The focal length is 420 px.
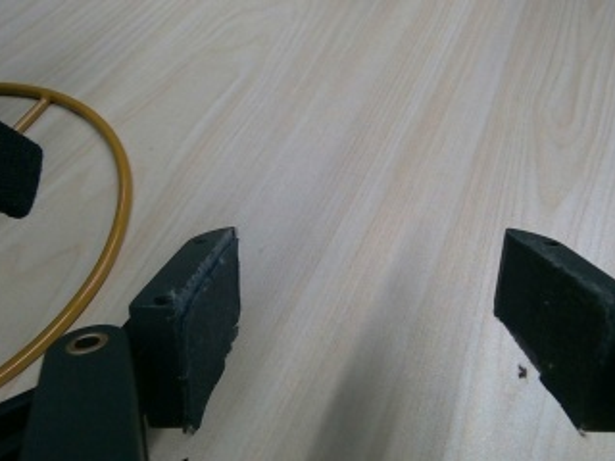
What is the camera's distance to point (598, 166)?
18.0 centimetres

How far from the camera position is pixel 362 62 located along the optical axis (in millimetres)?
216

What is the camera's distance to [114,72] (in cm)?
21.5

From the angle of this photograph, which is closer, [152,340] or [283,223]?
[152,340]

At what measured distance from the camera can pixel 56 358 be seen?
0.06m

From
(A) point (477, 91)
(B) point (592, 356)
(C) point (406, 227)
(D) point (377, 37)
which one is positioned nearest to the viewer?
(B) point (592, 356)

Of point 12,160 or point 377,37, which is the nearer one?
point 12,160

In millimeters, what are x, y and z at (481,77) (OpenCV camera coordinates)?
(90, -79, 210)

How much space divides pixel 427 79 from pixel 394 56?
0.076 feet

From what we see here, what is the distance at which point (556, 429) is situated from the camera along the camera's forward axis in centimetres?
12.9

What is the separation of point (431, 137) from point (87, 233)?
153mm

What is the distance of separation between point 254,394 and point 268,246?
5.5 cm

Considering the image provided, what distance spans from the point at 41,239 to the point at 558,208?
211mm

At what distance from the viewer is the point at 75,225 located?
17.1 centimetres

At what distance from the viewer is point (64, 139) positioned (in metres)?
0.19

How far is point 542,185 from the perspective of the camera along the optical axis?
0.18 m

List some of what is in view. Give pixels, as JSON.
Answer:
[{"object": "ring", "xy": [112, 206]}]

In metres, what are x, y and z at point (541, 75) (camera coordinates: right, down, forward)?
(0.123, -0.081, 0.210)
